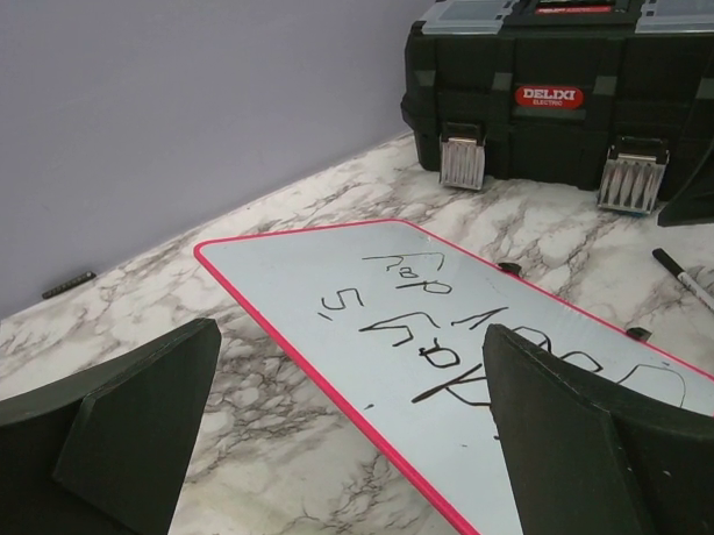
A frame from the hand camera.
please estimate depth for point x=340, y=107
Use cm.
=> 76.2 cm.
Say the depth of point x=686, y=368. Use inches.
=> 15.1 in.
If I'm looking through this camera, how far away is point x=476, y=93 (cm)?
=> 59.5 cm.
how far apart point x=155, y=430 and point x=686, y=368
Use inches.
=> 17.2 in.
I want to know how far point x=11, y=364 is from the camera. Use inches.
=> 24.1 in.
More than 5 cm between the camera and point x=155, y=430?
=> Yes.
